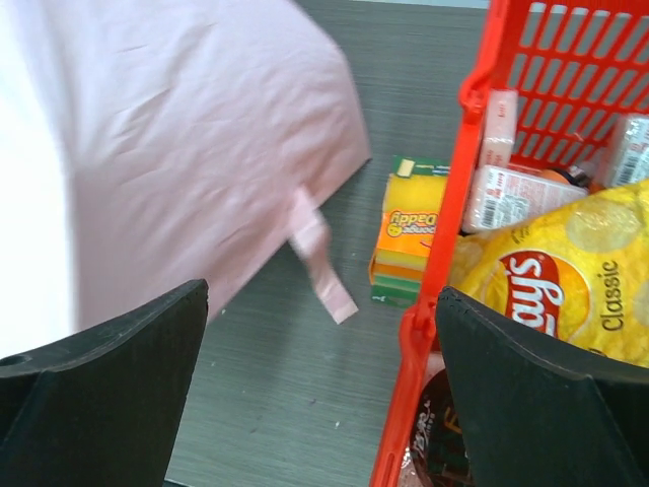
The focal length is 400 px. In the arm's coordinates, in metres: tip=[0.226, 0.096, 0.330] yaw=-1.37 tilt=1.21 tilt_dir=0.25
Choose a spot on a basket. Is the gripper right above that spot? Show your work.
Basket: pixel (573, 56)
Spot straight below the gripper: (358, 351)
Offset right in the picture ≈ 0.202 m
Offset up in the picture ≈ 0.236 m
Picture right, in the arm's axes = (cos(yaw), sin(yaw)) = (cos(-1.37), sin(-1.37)) = (0.199, -0.980)
Picture up, in the arm's axes = (-sin(yaw), cos(yaw)) = (0.980, 0.199)
Move = offset right * picture right + offset up * picture up = 0.202 * (0.199, -0.980) + 0.236 * (0.980, 0.199) = (0.271, -0.151) m
Target = tip + move = (0.226, 0.096) + (0.271, -0.151) = (0.497, -0.055) m
Length of the move = sqrt(0.271^2 + (-0.151)^2) = 0.310 m
Lined up (within 0.02 m)? 0.310 >= 0.02, so no
